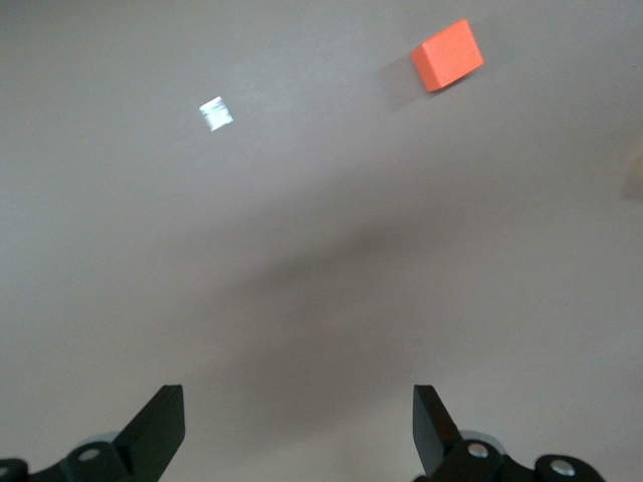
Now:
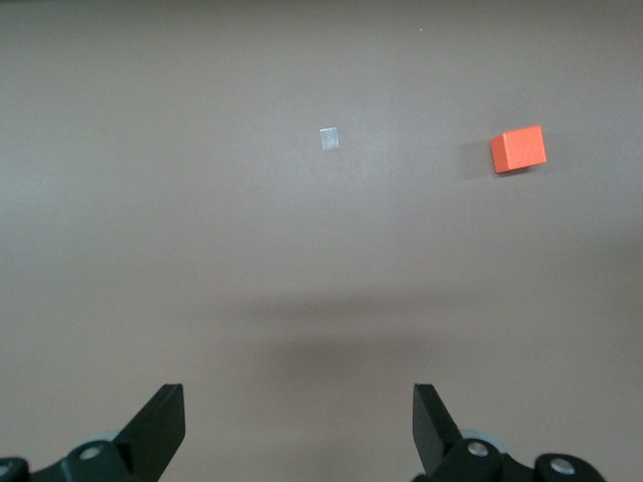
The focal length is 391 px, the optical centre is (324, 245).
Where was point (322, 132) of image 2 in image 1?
[203, 108]
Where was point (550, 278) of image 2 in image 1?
[518, 195]
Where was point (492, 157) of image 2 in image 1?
[419, 74]
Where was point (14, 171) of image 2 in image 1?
out of view
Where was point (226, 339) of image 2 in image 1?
[189, 375]
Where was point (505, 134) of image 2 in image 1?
[426, 43]
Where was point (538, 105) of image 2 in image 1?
out of view
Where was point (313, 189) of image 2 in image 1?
[220, 181]
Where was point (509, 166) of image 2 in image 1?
[441, 82]
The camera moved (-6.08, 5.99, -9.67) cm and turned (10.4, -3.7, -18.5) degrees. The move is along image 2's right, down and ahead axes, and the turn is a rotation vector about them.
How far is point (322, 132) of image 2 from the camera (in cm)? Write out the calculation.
In image 1: (203, 108)
Lens distortion: small
Corrected for the turn = (203, 108) rotated by (-10.4, 3.7, 18.5) degrees = (270, 159)
Shift in x = 270 - 322 = -52 px
Pixels from centre = 270 - 324 = -54 px
Depth = (focal length * move right - pixels from centre * move ahead) / shift = (391 * (-6.08) - (-54) * (-9.67)) / (-52) = (-2377.28 - 522.18) / (-52) = -2899.46 / (-52) = 55.8 cm
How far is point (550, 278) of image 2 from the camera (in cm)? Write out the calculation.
In image 1: (518, 195)
Lens distortion: small
Corrected for the turn = (518, 195) rotated by (-10.4, 3.7, 18.5) degrees = (546, 336)
Shift in y = 336 - 278 = 58 px
Pixels from centre = 336 - 245 = 91 px
Depth = (focal length * move down - pixels from centre * move ahead) / shift = (391 * 5.99 - 91 * (-9.67)) / 58 = (2342.09 - (-879.97)) / 58 = 3222.06 / 58 = 55.6 cm
